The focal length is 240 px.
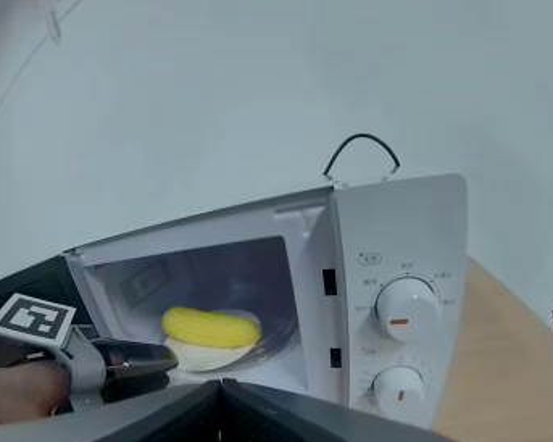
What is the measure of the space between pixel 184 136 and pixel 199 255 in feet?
0.813

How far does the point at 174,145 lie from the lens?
47.1 cm

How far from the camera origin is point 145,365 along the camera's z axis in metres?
0.178

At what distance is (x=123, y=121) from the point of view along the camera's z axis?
19.27 inches

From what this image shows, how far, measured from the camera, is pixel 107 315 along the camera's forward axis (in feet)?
0.856

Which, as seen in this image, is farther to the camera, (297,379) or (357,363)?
(297,379)

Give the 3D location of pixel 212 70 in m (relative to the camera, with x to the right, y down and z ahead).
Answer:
(-0.115, -0.303, 0.442)

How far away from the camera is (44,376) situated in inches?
3.95

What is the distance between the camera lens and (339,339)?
0.612 feet

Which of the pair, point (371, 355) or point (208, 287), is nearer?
point (371, 355)

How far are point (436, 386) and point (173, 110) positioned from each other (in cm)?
57.9

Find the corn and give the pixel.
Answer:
[213,326]

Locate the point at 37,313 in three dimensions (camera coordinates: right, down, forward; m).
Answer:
(-0.194, 0.072, 0.131)

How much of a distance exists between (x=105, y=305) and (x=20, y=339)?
171 millimetres

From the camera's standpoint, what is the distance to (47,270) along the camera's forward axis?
20.6cm

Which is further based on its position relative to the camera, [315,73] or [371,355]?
[315,73]

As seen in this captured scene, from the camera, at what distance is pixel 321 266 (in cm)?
17.8

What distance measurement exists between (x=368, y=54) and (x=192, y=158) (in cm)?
37.3
